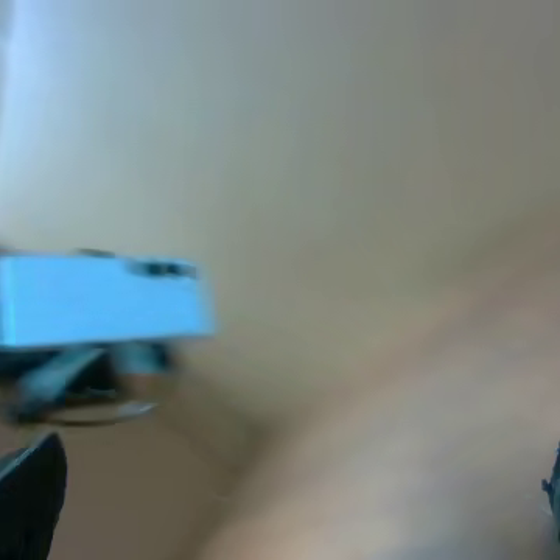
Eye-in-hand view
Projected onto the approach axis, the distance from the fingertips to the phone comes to 234 millimeters.
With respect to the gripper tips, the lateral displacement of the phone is 174 millimeters left.
